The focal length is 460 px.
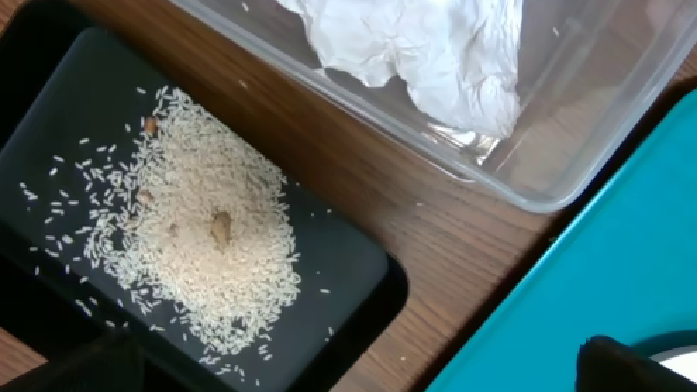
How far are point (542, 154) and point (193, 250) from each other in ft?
0.779

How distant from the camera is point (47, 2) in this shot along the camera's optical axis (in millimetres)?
258

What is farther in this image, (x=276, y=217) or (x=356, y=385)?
(x=356, y=385)

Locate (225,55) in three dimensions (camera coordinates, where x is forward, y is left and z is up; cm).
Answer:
(28.9, 7.7, 8.8)

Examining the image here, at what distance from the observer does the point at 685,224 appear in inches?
11.58

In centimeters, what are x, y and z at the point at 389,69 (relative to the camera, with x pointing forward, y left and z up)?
(27.2, -2.4, 7.5)

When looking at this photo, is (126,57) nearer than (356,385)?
Yes

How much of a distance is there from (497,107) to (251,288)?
0.648 feet

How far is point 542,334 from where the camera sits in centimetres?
31.2

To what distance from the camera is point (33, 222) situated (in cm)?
31.0

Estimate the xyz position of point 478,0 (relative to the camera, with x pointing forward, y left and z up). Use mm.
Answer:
(262, -75, 113)

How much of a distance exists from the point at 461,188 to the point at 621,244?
11.5 centimetres

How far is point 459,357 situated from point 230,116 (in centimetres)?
22.3

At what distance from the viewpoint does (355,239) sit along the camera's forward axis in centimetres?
30.4

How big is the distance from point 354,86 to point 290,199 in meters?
0.083

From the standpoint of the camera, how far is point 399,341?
318mm

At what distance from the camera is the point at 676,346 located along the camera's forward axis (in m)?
0.310

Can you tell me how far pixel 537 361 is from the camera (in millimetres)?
315

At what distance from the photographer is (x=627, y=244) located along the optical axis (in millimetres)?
298

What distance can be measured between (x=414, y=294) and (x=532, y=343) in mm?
90

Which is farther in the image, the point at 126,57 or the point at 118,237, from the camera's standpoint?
the point at 118,237
